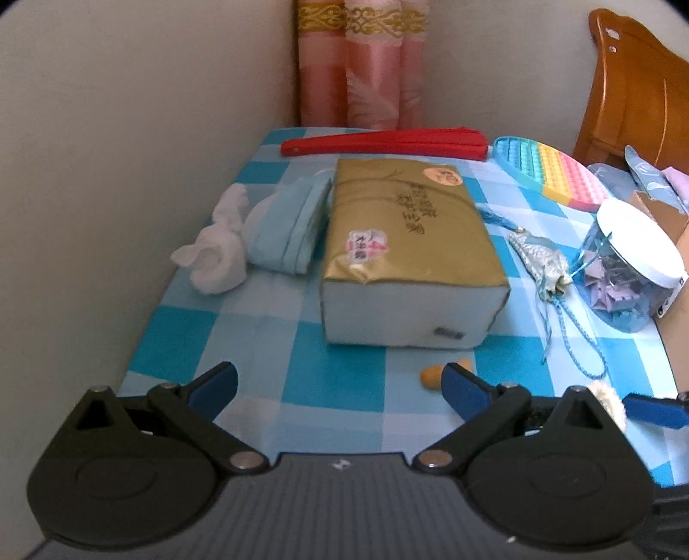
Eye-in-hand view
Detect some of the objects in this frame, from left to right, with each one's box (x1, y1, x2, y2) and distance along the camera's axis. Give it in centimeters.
- white fluffy object: [171, 183, 248, 295]; 20.3 cm
- blue face mask: [242, 171, 333, 274]; 22.3 cm
- pink curtain: [298, 0, 428, 130]; 41.9 cm
- rainbow pop-it toy: [493, 137, 609, 212]; 36.9 cm

